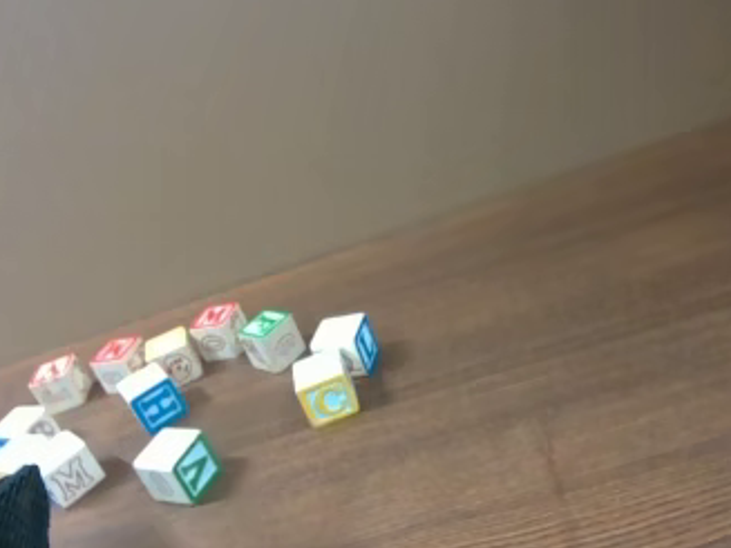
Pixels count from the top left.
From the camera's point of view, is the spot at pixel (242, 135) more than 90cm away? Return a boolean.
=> False
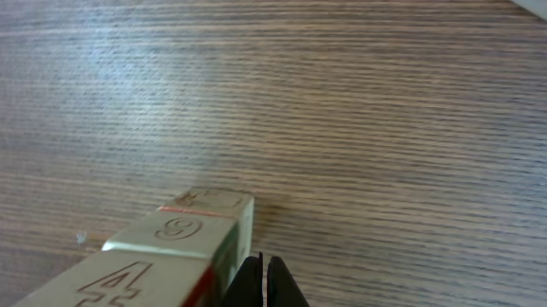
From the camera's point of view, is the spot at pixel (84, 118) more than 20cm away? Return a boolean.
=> False
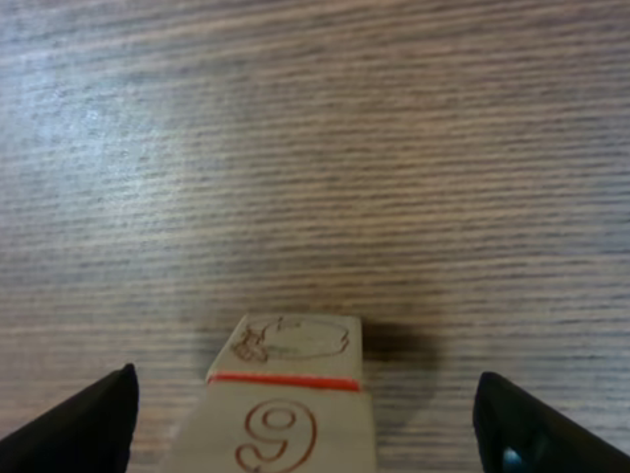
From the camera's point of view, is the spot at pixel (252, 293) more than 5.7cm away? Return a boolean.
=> True
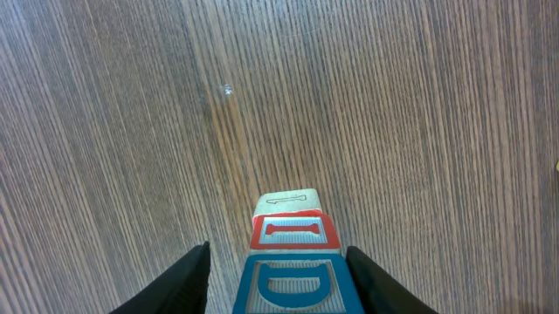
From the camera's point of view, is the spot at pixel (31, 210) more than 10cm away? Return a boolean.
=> True
